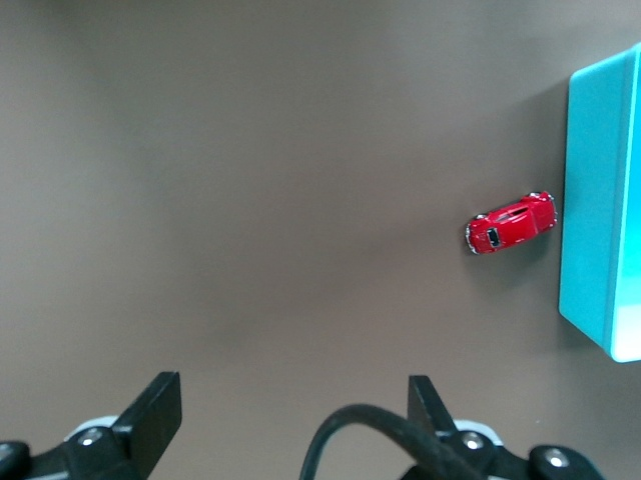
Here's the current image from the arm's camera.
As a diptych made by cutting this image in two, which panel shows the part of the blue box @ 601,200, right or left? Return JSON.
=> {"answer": "right"}
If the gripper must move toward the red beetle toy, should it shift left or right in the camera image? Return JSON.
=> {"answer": "right"}
